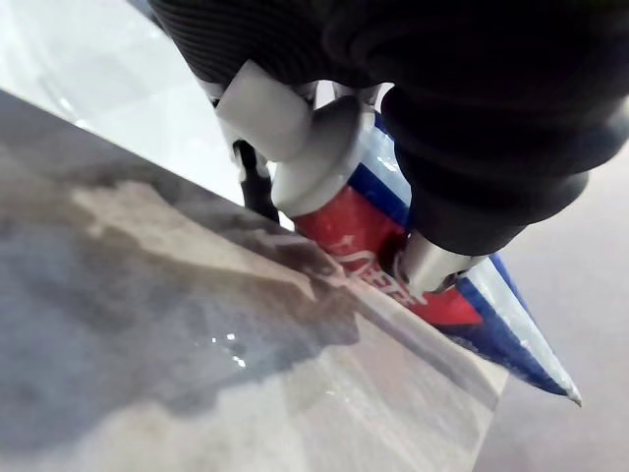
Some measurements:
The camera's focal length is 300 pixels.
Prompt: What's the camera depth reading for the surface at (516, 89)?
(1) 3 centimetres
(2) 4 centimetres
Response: 2

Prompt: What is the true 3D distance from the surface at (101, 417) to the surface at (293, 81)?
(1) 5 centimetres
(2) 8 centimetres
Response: 2

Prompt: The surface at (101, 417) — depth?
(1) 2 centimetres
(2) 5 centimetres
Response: 2

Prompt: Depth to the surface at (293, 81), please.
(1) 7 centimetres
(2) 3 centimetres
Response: 1

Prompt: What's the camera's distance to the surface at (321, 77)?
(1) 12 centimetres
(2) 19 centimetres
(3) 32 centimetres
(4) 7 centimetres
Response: 4

